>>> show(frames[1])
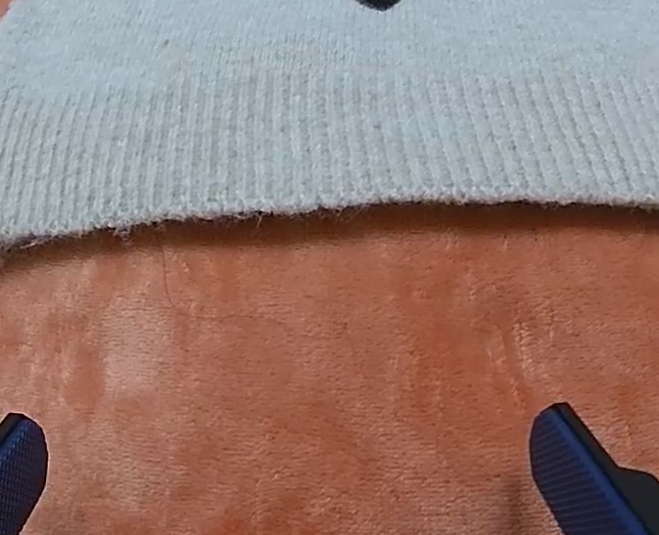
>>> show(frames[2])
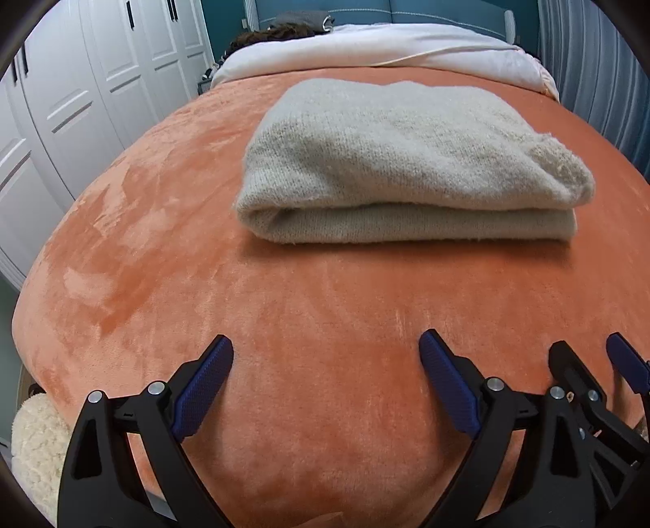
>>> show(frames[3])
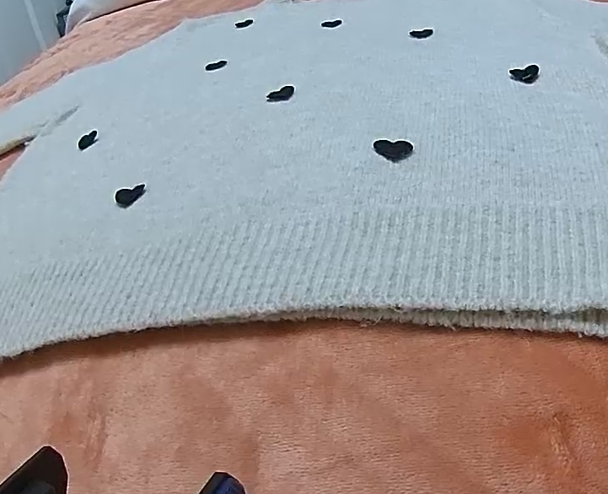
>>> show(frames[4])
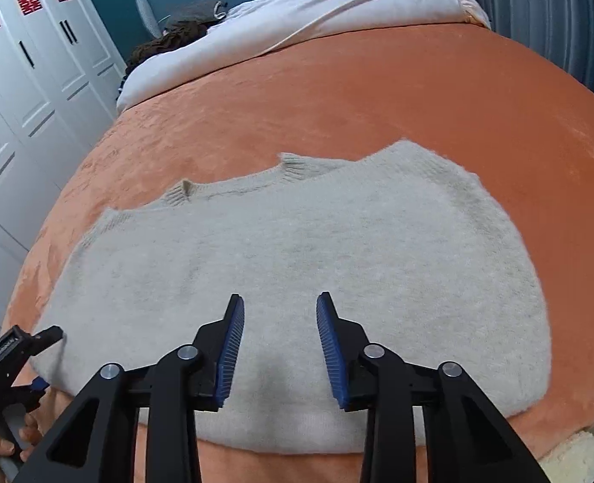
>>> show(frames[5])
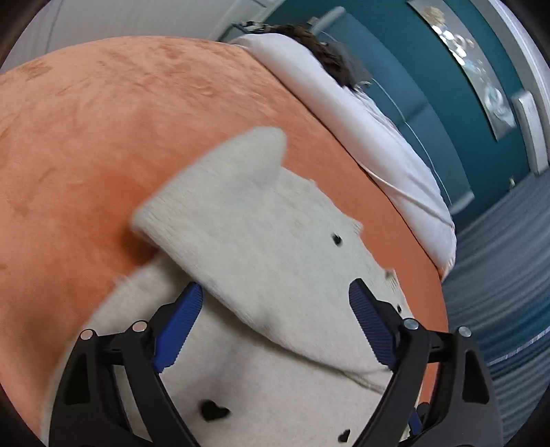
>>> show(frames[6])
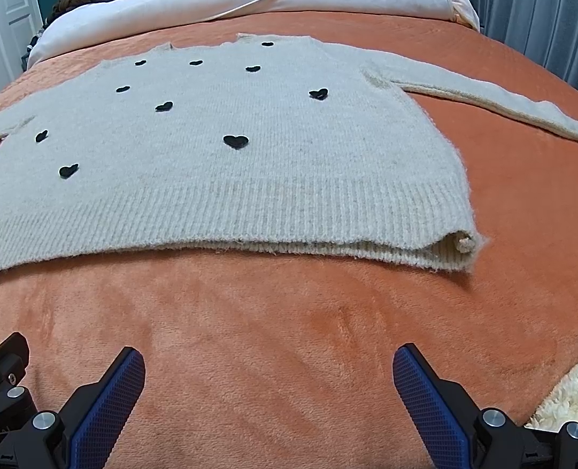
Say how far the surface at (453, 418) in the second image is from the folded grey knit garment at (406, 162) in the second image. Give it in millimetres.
117 millimetres
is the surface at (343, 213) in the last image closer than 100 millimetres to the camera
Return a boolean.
false
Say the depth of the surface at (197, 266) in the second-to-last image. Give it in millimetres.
126 millimetres
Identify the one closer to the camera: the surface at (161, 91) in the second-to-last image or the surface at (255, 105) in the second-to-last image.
the surface at (161, 91) in the second-to-last image
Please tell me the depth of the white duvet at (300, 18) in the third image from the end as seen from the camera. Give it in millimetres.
683 millimetres
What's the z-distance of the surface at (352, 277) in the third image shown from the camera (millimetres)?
214 millimetres
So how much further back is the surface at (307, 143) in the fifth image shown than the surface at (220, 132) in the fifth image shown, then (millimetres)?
190 millimetres
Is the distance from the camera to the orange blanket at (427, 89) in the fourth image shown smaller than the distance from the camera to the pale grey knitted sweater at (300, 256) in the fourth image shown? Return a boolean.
false
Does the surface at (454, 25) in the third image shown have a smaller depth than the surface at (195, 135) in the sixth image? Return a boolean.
false
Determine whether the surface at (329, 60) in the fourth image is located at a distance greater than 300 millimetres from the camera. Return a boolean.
true
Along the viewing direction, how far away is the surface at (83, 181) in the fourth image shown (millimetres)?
529 millimetres
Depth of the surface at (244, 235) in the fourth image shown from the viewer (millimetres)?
240 millimetres
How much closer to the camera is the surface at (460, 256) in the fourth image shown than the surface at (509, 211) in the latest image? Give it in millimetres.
57 millimetres
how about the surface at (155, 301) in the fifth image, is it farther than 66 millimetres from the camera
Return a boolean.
true
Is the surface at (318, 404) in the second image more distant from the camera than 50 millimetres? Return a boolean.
true
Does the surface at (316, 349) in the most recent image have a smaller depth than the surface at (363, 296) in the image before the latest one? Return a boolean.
false
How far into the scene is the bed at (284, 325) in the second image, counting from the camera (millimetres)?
126 millimetres
